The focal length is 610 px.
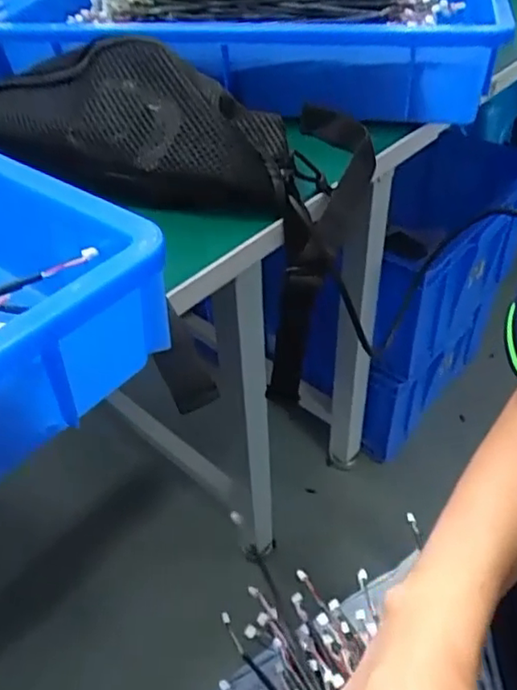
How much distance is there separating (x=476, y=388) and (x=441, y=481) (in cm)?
23.1

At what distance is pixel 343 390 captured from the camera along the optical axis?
99.2 centimetres

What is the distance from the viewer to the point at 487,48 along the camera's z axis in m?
0.428

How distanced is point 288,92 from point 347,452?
28.30 inches

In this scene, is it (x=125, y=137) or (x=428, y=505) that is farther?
(x=428, y=505)

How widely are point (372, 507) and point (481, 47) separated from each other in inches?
34.16

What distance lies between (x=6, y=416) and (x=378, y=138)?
35.8 cm

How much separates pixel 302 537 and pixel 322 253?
779mm

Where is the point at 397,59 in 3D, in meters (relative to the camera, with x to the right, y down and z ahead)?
(0.103, -0.211, 0.447)

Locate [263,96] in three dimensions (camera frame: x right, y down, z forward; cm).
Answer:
(0.4, -20.6, 50.4)

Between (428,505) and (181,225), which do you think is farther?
(428,505)

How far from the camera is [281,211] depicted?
401 mm

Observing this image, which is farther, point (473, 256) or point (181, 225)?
point (473, 256)

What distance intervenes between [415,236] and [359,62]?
2.214ft

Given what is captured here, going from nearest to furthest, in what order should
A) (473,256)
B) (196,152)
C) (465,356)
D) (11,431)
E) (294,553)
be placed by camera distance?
1. (11,431)
2. (196,152)
3. (473,256)
4. (294,553)
5. (465,356)

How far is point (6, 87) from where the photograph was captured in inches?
18.53

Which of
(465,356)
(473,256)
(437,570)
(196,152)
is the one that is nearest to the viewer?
(437,570)

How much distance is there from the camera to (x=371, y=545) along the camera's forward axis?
113.3 cm

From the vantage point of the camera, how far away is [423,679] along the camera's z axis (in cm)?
24.9

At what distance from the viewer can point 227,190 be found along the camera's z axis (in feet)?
1.310

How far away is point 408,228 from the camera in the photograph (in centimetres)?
108.7

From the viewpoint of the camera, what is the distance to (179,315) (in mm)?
364

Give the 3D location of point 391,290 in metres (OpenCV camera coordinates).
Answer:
(0.183, -0.075, 0.838)
